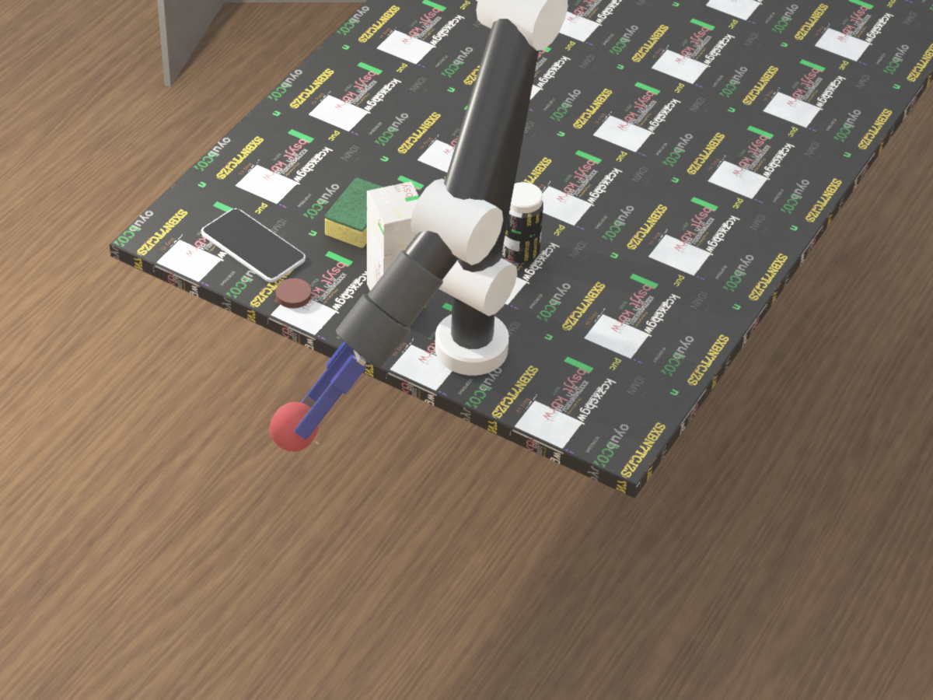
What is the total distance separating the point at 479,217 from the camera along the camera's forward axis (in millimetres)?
2709

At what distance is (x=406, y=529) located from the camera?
12.331 ft

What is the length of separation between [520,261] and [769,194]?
1.434 feet

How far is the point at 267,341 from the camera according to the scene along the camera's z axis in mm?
4065

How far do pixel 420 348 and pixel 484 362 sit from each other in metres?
0.111

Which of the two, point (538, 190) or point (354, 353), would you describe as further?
point (538, 190)

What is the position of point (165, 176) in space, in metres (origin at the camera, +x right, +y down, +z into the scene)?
(-0.612, -0.354, 4.381)

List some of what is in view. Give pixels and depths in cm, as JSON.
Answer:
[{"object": "phone", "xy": [253, 245], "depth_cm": 327.5}, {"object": "sponge", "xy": [350, 214], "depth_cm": 328.4}]

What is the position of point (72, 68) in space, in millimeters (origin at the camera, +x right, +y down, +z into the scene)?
(-845, -604, 4613)

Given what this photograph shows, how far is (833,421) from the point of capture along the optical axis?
3.973m

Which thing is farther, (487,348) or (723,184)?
(723,184)

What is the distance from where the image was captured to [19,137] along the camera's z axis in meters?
4.449

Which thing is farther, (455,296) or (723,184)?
(723,184)

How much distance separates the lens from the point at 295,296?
3.195 m

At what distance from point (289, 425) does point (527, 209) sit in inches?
24.35

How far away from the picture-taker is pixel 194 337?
4066mm

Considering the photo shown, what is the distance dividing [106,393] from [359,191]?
870 millimetres

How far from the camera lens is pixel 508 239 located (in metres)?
3.248
